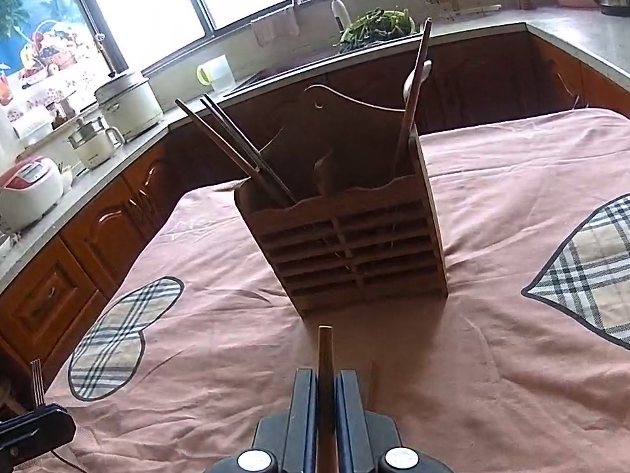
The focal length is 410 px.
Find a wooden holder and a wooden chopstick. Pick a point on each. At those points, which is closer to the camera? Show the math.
Wooden holder: at (361, 233), depth ≈ 31.3 cm
Wooden chopstick: at (324, 378), depth ≈ 12.3 cm
Compare the depths: 12.3 < 31.3
Closer: wooden chopstick
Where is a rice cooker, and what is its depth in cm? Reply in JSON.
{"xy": [29, 188], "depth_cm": 106.8}
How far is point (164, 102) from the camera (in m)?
2.035
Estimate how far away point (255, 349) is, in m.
0.364
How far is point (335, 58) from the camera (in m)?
1.283
